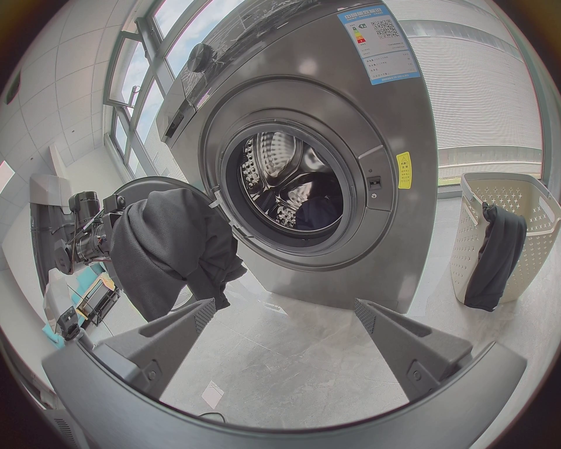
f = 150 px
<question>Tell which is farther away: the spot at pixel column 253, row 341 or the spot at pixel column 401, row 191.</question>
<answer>the spot at pixel column 253, row 341</answer>
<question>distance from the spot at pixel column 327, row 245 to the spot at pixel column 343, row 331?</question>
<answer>about 13.6 inches</answer>
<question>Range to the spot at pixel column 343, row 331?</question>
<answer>about 16.8 inches</answer>
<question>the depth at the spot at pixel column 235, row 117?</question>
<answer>about 9.7 inches</answer>
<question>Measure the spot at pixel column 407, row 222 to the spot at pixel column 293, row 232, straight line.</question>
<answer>about 12.0 inches</answer>
